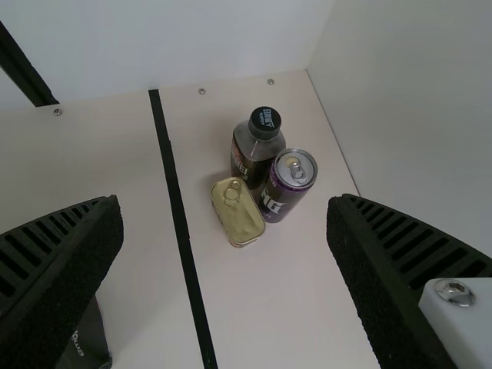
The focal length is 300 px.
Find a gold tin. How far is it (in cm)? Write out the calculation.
Position in the image: (233, 203)
Endpoints: (222, 181), (252, 242)
Span in the image = √((252 - 222)² + (242 - 181)²) = 68 px
Actual span ≈ 10.1 cm
Distance = focal length × actual span / span in the image = 300 × 10.1 / 68 = 44.6 cm
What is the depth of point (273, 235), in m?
0.49
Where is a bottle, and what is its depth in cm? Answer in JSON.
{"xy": [258, 140], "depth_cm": 38.9}
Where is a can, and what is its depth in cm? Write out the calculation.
Position in the image: (294, 168)
Endpoints: (269, 172), (300, 198)
Span in the image = √((300 - 269)² + (198 - 172)²) = 40 px
Actual span ≈ 5.2 cm
Distance = focal length × actual span / span in the image = 300 × 5.2 / 40 = 39.0 cm
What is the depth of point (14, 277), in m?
0.07
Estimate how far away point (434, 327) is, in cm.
5.9
